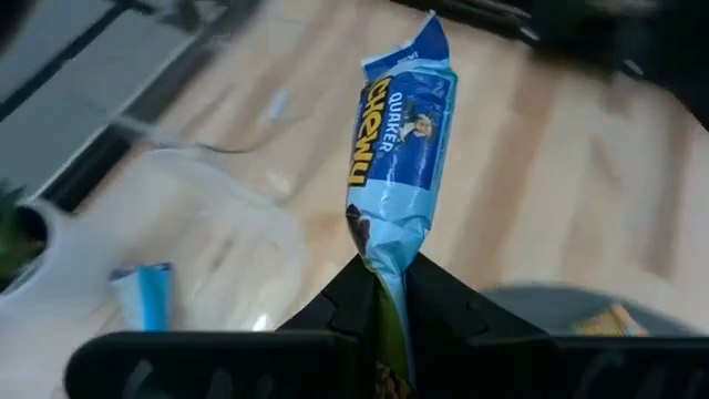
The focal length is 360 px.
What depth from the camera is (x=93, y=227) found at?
0.307m

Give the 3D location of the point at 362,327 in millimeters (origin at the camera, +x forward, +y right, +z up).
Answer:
(61, 1, -21)

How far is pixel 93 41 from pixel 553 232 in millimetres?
513

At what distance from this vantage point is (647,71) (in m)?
0.349

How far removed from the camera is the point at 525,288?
11.08 inches

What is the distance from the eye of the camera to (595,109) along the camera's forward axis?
35.1 cm

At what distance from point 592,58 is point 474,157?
0.569ft

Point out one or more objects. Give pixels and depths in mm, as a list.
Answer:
- blue bar [401, 133]: 94 mm

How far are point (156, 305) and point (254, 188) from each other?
0.120 metres

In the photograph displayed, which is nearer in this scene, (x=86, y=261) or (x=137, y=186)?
(x=86, y=261)

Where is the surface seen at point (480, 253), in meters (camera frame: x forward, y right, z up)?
(0.295, 0.101, -0.042)

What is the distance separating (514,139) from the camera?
0.339 meters

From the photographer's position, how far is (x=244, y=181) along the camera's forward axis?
12.80 inches

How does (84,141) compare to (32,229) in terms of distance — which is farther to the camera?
(84,141)

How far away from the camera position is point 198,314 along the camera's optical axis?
277 mm

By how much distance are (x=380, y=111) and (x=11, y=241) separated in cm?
26.3

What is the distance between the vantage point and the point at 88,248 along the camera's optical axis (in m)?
0.252

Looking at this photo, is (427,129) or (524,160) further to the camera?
(524,160)
